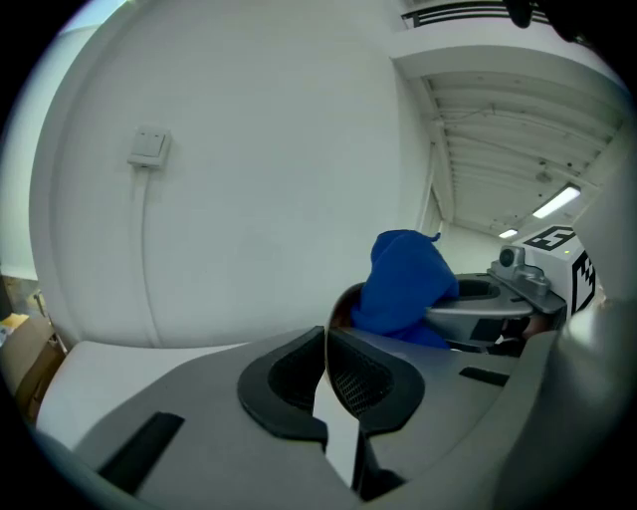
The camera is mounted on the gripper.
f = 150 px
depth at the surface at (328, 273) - 27.9 inches.
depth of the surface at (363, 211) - 29.4 inches.
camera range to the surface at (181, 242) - 11.7 inches.
